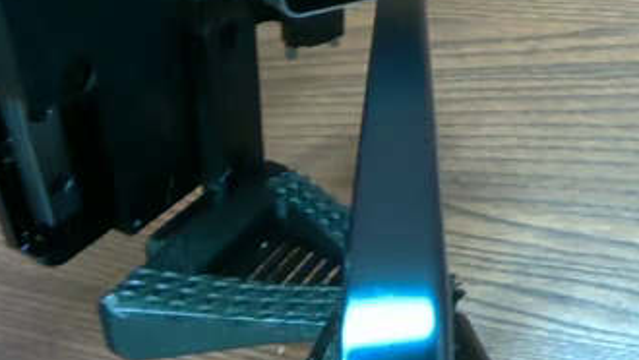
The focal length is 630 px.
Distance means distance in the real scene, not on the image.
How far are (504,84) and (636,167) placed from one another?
8.3 centimetres

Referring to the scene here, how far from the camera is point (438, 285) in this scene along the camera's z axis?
61 millimetres

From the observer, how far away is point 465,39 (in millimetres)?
353

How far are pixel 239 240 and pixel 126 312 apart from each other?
0.110ft

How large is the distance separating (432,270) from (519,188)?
25.2 cm

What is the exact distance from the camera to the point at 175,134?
0.558ft

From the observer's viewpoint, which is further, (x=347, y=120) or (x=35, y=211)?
(x=347, y=120)

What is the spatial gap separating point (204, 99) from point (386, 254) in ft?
0.378

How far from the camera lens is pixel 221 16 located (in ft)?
0.533

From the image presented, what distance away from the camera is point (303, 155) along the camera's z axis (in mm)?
346

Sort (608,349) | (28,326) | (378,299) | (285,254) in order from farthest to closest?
1. (28,326)
2. (608,349)
3. (285,254)
4. (378,299)

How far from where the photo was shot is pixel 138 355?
162 mm

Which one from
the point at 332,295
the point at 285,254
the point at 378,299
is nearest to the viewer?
the point at 378,299

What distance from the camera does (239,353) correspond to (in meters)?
0.302

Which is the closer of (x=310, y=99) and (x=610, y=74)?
(x=610, y=74)

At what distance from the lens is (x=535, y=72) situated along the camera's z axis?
328 mm

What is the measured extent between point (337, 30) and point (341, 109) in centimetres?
14.4

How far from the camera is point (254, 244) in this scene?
0.179 meters

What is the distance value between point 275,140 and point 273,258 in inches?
7.33

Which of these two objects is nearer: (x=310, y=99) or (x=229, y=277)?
(x=229, y=277)

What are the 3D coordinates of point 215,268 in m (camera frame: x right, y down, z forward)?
(-0.026, 0.022, 0.170)

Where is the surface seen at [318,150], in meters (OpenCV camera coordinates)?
(0.001, -0.017, 0.345)

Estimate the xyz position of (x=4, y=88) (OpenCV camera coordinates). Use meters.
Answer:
(-0.059, -0.018, 0.129)
